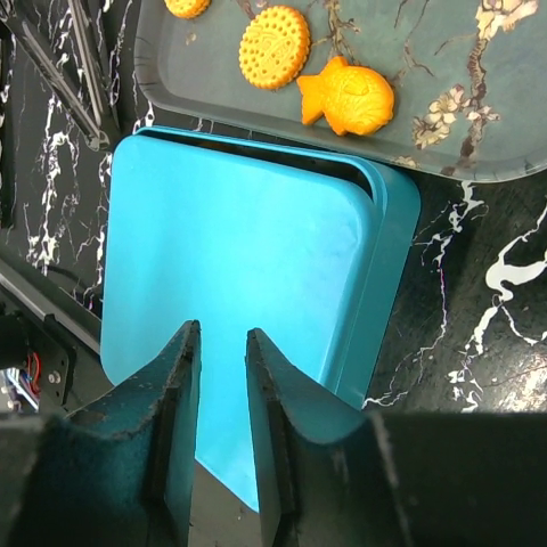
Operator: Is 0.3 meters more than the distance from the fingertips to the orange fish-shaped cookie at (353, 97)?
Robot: Yes
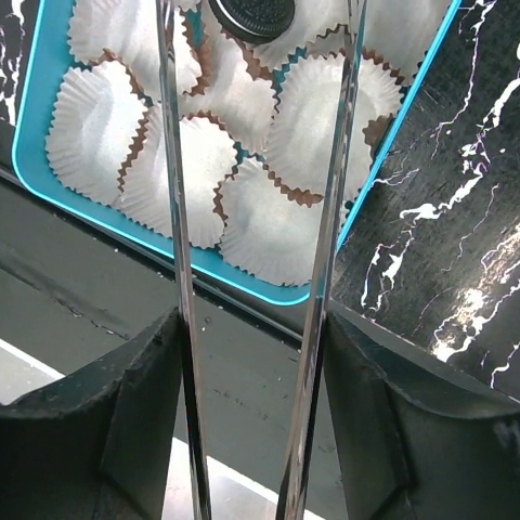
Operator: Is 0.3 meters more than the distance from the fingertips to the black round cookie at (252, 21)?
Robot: Yes
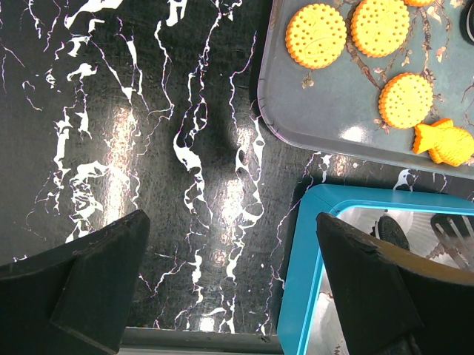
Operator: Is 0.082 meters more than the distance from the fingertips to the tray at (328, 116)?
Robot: No
